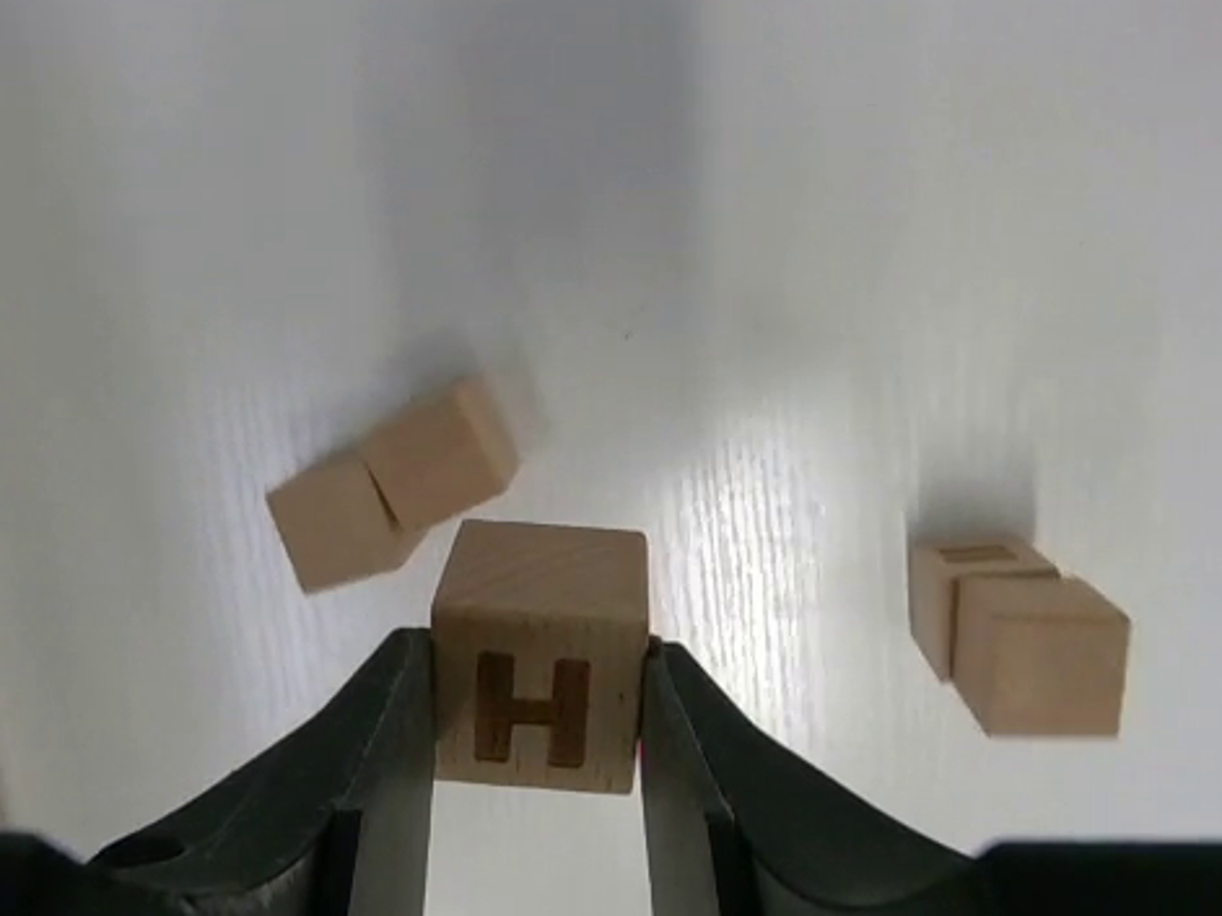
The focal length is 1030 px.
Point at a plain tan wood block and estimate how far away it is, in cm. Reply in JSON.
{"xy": [940, 564], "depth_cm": 26.6}
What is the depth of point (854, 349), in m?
0.271
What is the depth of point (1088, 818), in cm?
29.9
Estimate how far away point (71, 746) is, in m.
0.326
